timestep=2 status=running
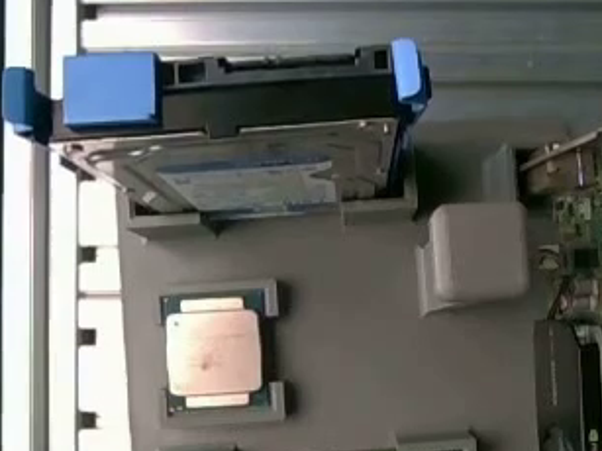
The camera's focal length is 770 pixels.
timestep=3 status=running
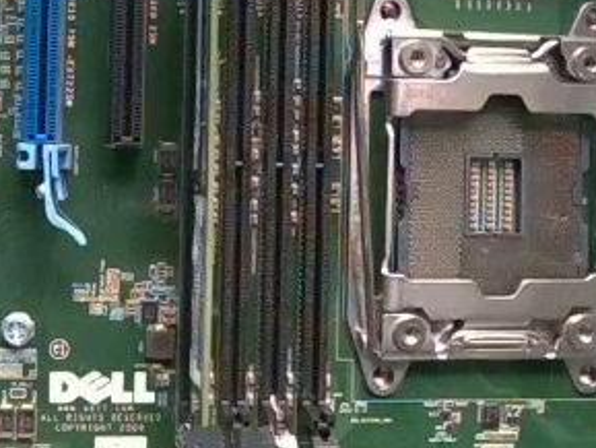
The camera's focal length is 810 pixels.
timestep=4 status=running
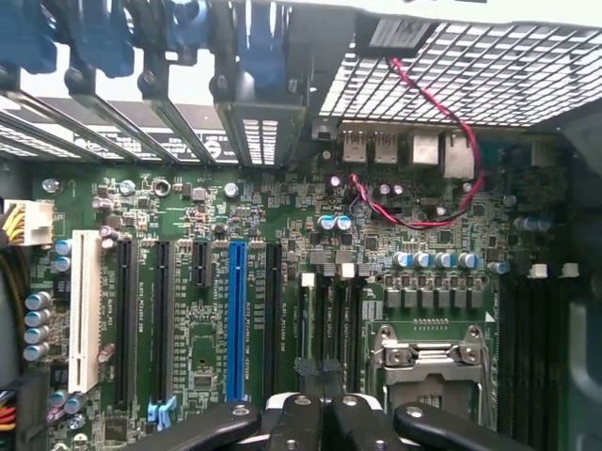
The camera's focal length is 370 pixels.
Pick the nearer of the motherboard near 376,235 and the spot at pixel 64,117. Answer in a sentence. I'd say the spot at pixel 64,117.
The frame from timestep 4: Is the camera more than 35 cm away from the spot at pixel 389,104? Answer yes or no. no
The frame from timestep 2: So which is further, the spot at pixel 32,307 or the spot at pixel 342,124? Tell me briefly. Farther: the spot at pixel 32,307
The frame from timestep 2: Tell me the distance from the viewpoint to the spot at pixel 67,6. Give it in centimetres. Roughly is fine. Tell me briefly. 40 cm from the camera.
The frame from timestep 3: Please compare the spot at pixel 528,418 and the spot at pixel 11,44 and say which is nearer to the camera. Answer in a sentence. That's the spot at pixel 11,44.
